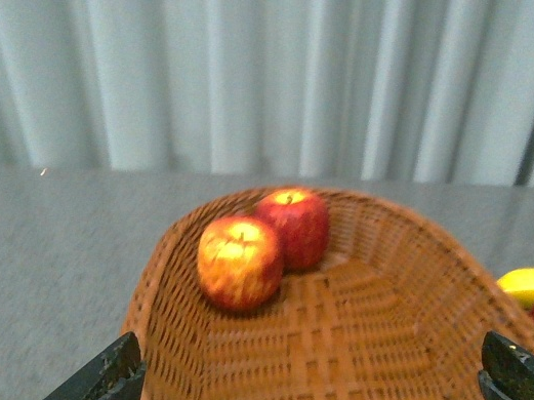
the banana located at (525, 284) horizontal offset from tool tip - Right: 215 mm
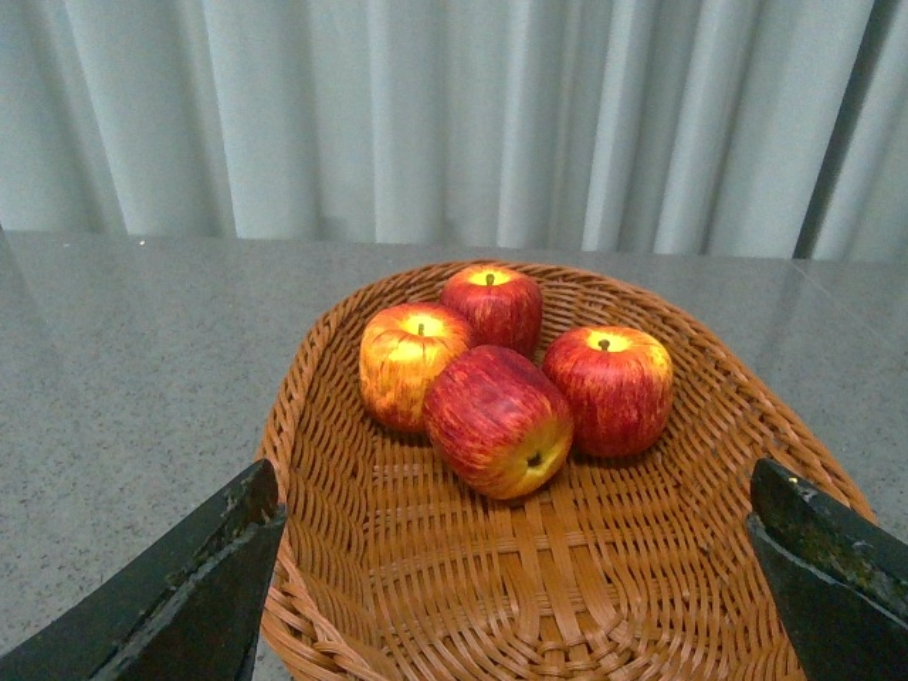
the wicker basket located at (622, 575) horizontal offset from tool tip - Right: 66 mm
